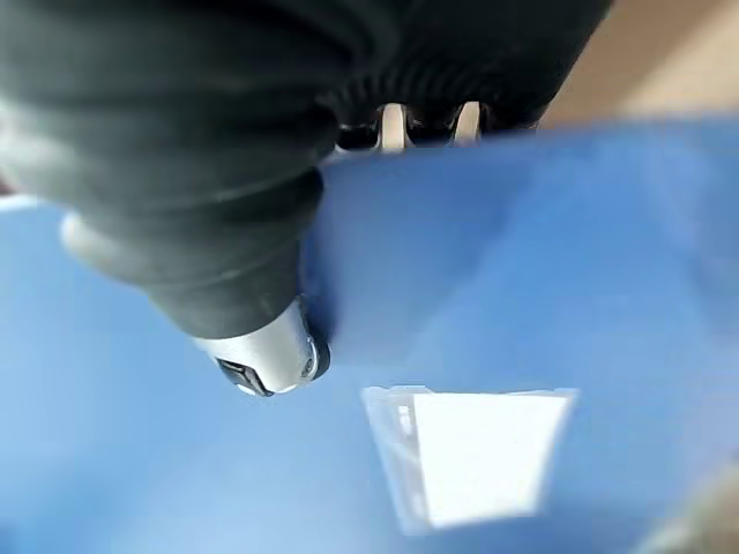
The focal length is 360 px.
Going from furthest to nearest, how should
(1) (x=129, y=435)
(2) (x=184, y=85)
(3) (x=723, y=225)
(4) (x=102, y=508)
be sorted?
(4) (x=102, y=508)
(1) (x=129, y=435)
(3) (x=723, y=225)
(2) (x=184, y=85)

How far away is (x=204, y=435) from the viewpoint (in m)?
0.14

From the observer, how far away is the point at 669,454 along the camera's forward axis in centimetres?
13.7

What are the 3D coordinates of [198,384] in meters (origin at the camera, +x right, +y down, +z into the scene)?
(-0.051, 0.030, 0.123)

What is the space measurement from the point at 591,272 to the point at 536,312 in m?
0.02

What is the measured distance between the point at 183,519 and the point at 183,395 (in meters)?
0.08

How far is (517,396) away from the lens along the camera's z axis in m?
0.12

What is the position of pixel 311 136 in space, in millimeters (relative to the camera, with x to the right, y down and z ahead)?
(-6, -26, 59)

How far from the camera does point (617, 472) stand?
0.477 feet

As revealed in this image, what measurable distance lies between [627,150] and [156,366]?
142mm

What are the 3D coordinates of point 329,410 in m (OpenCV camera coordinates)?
(-0.007, 0.040, 0.129)

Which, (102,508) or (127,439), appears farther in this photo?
(102,508)

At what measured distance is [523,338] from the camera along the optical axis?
111 millimetres

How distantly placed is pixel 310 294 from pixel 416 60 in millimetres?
61

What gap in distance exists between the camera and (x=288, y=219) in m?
0.07

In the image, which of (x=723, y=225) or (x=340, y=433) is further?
(x=340, y=433)

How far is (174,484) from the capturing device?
0.15 m

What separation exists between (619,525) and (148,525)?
0.708 feet

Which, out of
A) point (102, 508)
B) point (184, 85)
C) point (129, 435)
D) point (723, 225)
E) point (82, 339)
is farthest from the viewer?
point (102, 508)

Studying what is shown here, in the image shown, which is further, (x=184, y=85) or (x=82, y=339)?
(x=82, y=339)

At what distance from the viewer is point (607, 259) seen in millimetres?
98

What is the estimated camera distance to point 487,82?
0.251 ft
